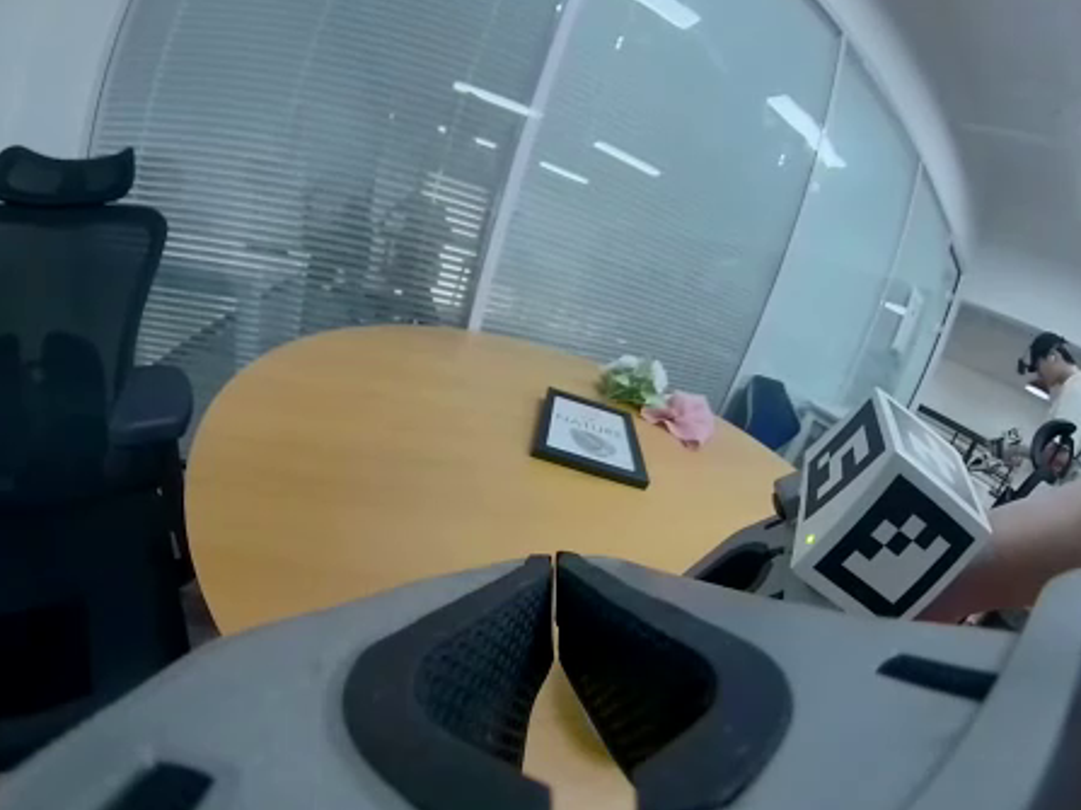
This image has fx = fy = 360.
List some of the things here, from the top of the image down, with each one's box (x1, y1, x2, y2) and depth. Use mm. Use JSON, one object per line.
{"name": "white flower bouquet", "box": [597, 355, 667, 409], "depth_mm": 706}
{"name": "blue chair", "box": [723, 375, 800, 452], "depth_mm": 1355}
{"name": "pink flower", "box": [641, 392, 716, 450], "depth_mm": 694}

